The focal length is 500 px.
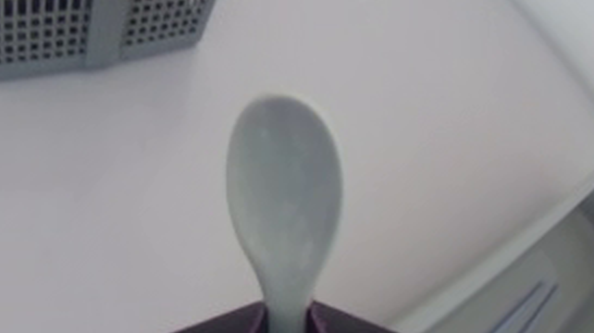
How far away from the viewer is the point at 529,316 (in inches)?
11.77

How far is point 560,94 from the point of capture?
0.503m

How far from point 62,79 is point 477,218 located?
284 millimetres

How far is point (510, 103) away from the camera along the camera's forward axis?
0.439m

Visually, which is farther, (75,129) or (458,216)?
(458,216)

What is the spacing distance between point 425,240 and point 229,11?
0.210 metres

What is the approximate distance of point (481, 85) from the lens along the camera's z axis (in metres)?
0.432

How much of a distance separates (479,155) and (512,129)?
69 mm

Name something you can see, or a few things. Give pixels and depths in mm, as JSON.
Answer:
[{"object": "green spoon", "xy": [283, 218], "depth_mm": 96}]

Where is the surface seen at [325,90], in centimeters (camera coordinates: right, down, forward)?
(2.0, -5.3, 33.9)

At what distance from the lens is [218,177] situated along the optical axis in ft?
0.871

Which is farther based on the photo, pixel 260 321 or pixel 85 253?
pixel 85 253

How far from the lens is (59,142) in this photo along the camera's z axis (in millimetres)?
237

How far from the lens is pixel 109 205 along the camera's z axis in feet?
0.757

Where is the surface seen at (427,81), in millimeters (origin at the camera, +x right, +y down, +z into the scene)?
(108, -71, 397)

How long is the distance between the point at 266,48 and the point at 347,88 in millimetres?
63

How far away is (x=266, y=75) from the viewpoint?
0.324 m
